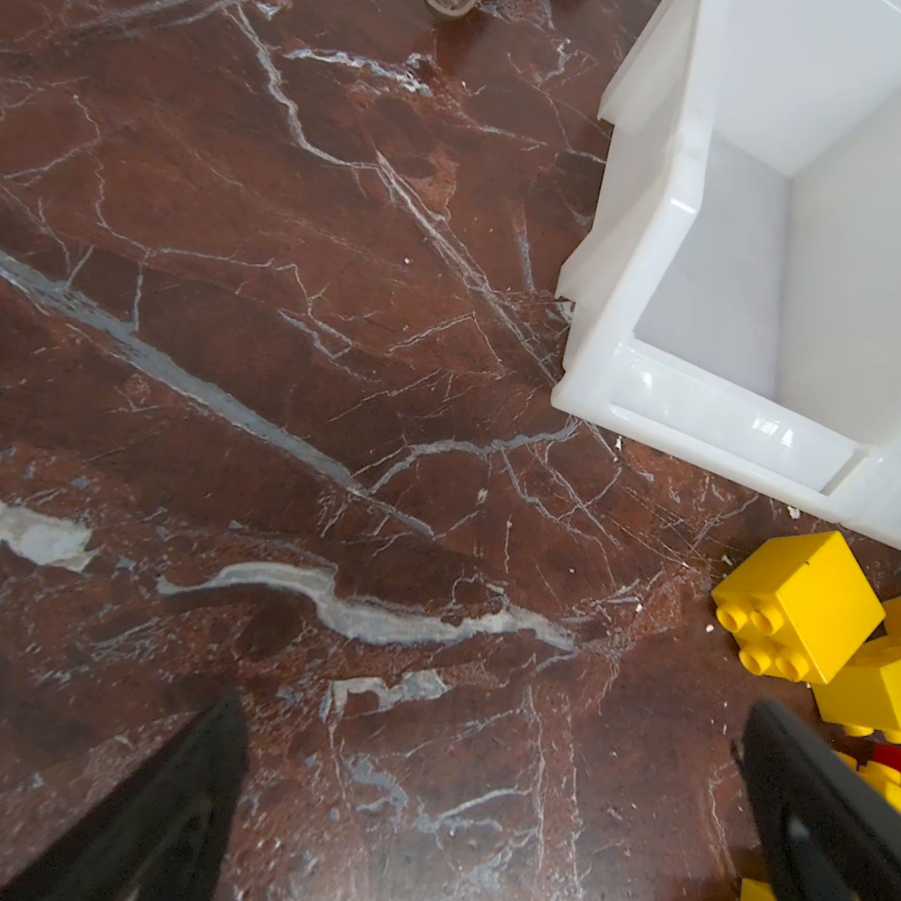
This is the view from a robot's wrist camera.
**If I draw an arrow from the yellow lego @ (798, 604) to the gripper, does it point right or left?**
left

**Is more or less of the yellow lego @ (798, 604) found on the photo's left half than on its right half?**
less

